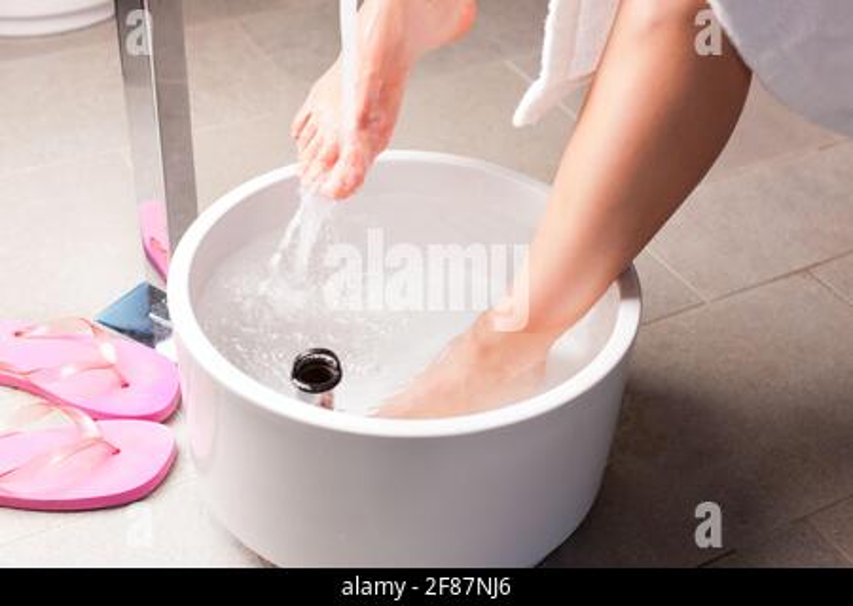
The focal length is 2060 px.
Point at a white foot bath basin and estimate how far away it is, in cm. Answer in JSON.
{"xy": [389, 459], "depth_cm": 164.3}
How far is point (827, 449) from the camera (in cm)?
192.6
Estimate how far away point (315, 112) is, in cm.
192.8
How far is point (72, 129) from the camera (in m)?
2.336
